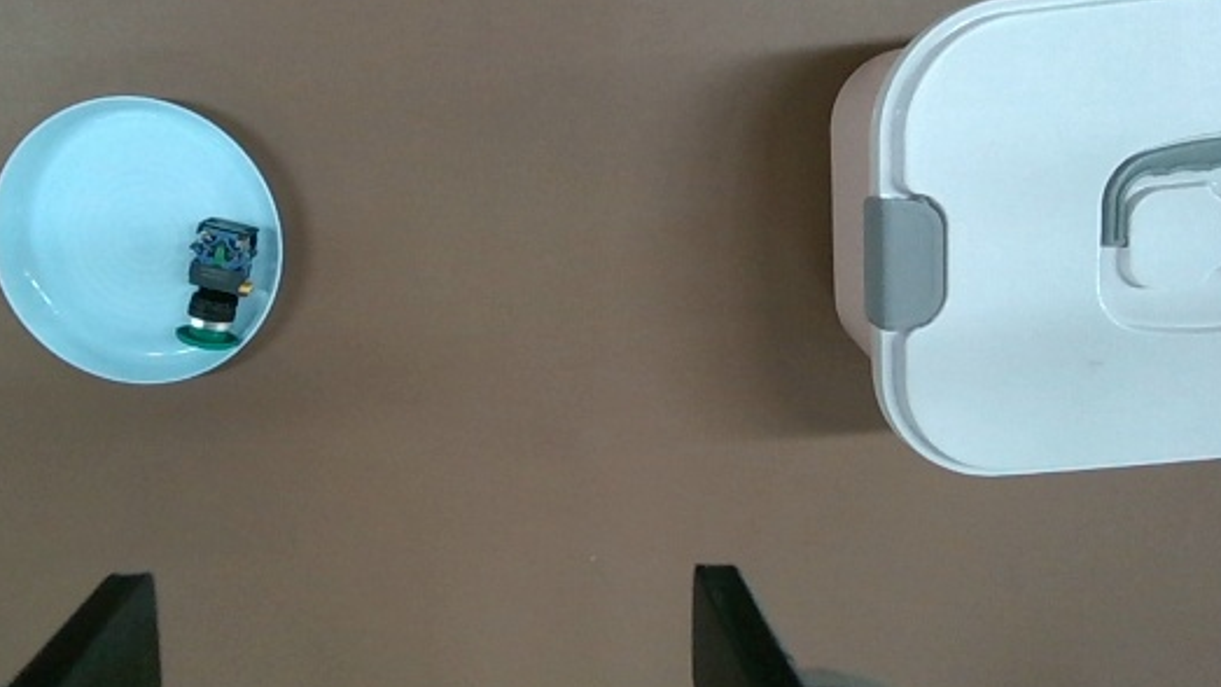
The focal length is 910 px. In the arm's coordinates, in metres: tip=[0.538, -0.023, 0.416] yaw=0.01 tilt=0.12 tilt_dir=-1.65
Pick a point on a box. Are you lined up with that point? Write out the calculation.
Box: at (1042, 255)
Going straight down, the gripper lands at: (479, 201)
Error right in the image ≈ 0.269 m
Error up in the image ≈ -0.006 m
Image right, in the arm's axes = (cos(yaw), sin(yaw)) = (cos(0.01), sin(0.01)) = (1.000, 0.010)
Image up, in the arm's axes = (-sin(yaw), cos(yaw)) = (-0.010, 1.000)
Move = error right × image right + error up × image up = 0.269 × (1.000, 0.010) + (-0.006) × (-0.010, 1.000) = (0.269, -0.003) m
Goal = tip + move = (0.538, -0.023) + (0.269, -0.003) = (0.807, -0.026) m
Length of the move = √(0.269² + (-0.003)²) = 0.269 m
Lined up (within 0.02 m)? 0.269 ≥ 0.02, so no
